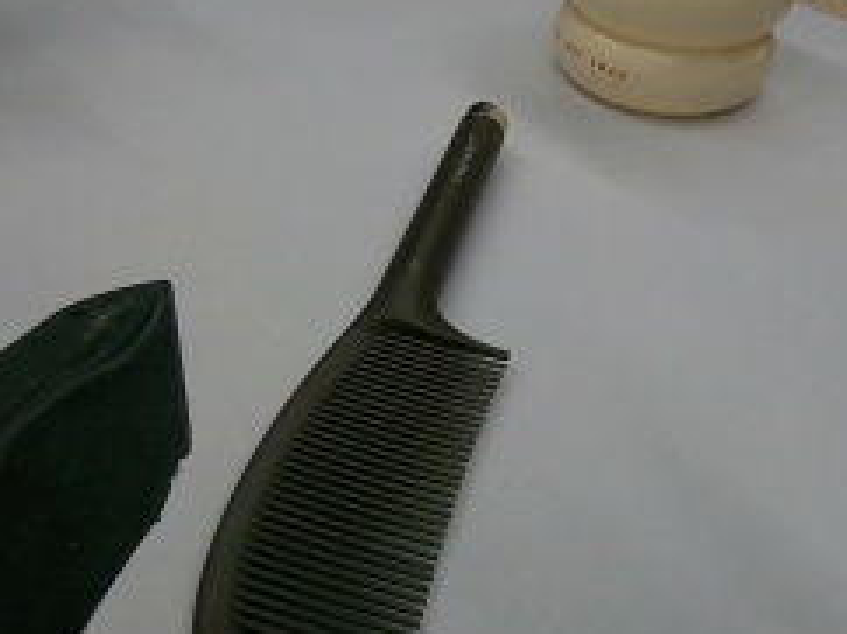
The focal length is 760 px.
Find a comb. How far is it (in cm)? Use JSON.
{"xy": [316, 576], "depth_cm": 16.8}
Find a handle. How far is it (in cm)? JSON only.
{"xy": [404, 299], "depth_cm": 22.3}
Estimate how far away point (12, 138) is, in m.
0.30
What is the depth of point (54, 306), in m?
0.23
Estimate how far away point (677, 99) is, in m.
0.33
